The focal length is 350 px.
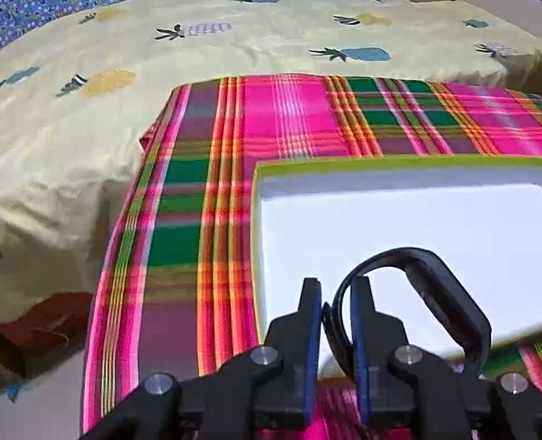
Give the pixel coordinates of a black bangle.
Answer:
(442,295)

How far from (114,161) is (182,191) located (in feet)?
0.71

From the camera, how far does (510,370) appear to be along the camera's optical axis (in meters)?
0.16

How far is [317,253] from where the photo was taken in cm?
22.8

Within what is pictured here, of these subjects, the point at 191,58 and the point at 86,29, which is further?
the point at 86,29

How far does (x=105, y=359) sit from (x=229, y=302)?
3.46 inches

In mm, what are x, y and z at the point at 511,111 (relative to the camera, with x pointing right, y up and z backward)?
(317, 145, -362)

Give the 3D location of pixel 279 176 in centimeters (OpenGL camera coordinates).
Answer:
(0.6, 3.2, -25.2)

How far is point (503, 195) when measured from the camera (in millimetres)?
256

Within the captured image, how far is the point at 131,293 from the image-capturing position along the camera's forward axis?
21.1 centimetres

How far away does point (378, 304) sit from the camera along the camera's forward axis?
0.652ft

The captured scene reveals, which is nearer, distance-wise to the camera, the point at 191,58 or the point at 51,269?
the point at 51,269

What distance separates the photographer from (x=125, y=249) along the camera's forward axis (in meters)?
0.23

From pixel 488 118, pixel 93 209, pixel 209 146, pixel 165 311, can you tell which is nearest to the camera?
pixel 165 311

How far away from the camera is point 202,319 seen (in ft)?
0.65

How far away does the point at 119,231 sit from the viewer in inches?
9.74

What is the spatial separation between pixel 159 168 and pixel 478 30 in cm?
116.7

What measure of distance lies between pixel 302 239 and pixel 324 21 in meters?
0.82
